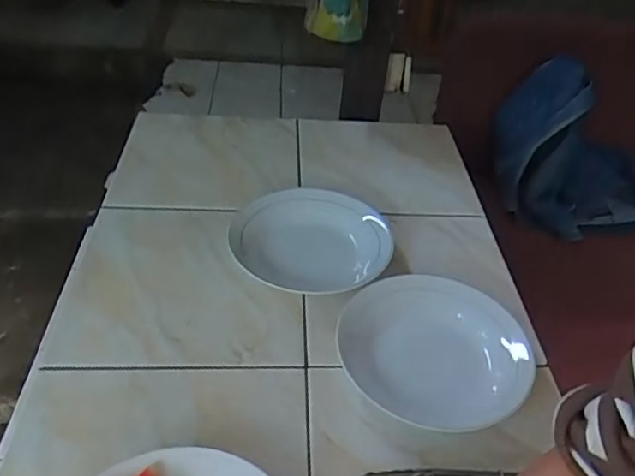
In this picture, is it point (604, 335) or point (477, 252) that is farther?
point (604, 335)

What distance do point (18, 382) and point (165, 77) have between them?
1424mm

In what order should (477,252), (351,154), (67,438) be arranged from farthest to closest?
(351,154), (477,252), (67,438)

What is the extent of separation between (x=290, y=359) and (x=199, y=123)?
546 millimetres

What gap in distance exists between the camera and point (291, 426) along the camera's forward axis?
63.7cm

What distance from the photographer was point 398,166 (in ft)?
3.368

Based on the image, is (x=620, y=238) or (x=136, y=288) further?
(x=620, y=238)

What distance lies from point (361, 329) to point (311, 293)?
7.5 centimetres

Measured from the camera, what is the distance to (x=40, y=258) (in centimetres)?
191.9

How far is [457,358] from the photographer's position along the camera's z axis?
27.24 inches

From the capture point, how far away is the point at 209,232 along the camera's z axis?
86.8 centimetres

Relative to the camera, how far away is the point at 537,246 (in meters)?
1.403

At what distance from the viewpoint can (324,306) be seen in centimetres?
73.1

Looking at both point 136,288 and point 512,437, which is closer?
point 512,437

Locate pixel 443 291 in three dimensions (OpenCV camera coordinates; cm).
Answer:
(16.3, 6.9, 76.3)

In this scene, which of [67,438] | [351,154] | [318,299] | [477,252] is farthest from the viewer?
[351,154]

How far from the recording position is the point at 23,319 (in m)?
1.711

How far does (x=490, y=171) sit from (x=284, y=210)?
0.742 meters

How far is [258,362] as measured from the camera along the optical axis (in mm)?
702

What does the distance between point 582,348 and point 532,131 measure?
54.3cm

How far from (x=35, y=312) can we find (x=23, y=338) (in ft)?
0.315

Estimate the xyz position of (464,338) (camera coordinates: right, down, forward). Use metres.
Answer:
(0.179, 0.122, 0.715)

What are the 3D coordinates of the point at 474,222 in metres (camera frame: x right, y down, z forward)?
(0.251, -0.025, 0.940)
